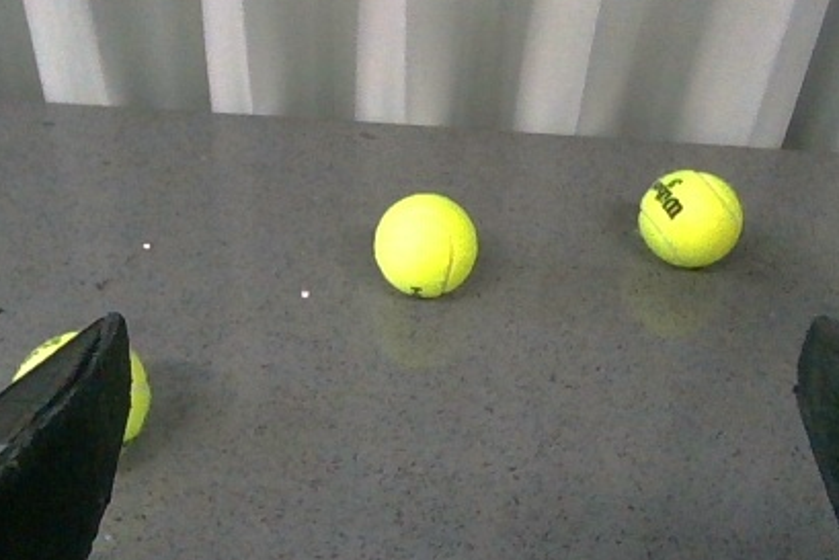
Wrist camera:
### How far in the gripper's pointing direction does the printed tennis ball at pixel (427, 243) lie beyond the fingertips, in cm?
About 34.8 cm along the axis.

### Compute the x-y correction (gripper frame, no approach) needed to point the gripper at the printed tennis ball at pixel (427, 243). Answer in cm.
You'd move 2.0 cm to the right and 22.3 cm down.

